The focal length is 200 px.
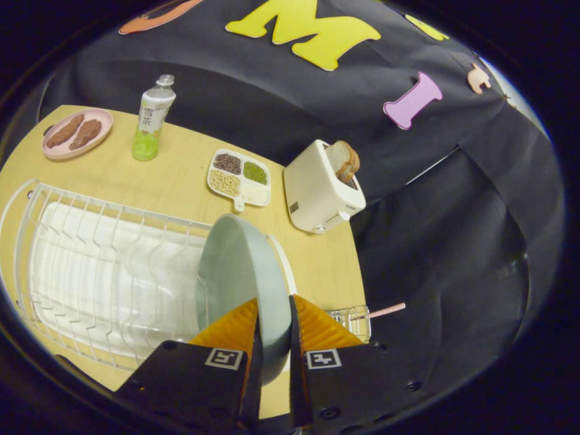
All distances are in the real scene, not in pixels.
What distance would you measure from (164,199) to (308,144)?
0.503 meters

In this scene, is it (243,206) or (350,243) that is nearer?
(243,206)

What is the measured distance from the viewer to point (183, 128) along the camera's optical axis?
0.485 metres

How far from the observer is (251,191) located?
0.501 metres

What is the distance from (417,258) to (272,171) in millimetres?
738

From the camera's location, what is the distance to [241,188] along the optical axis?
48.2cm

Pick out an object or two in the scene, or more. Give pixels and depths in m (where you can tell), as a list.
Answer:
- white wire dish rack (93, 272)
- white toaster (319, 190): 0.440 m
- wooden desk (178, 175): 0.395 m
- pink plate (77, 133)
- upright bottle (153, 118): 0.246 m
- small wire basket (353, 319)

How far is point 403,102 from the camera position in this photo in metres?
0.470

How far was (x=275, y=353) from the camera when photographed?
0.080m

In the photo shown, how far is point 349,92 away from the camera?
1.495ft

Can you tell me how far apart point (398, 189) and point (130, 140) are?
1120mm

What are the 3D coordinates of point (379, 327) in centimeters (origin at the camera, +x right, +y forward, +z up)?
(44.0, 70.9, -59.7)

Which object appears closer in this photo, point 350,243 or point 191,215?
point 191,215

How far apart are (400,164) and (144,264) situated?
95.7 centimetres

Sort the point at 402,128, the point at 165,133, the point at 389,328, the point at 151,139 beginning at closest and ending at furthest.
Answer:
the point at 151,139, the point at 165,133, the point at 402,128, the point at 389,328

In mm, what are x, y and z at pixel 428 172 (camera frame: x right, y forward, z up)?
(696, 762, 261)

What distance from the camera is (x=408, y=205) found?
82.1 centimetres

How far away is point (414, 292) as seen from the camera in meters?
0.659
